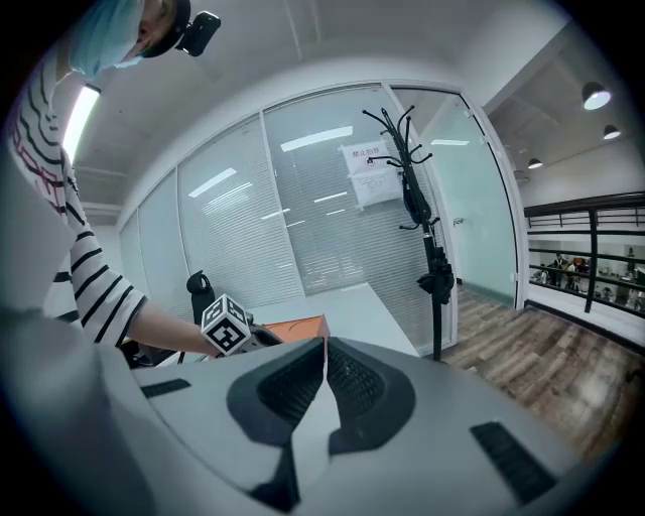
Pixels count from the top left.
viewer distance to the spot at (389, 216) (inches): 38.6
closer to viewer the spot at (318, 280) vs the spot at (462, 281): spot at (318, 280)
the spot at (353, 230) camera depth (inches): 40.0
the spot at (310, 244) distance from viewpoint (inches): 41.5
the spot at (462, 281) / the spot at (202, 276) distance (inches): 126.1
depth to the spot at (358, 166) (inches): 37.6
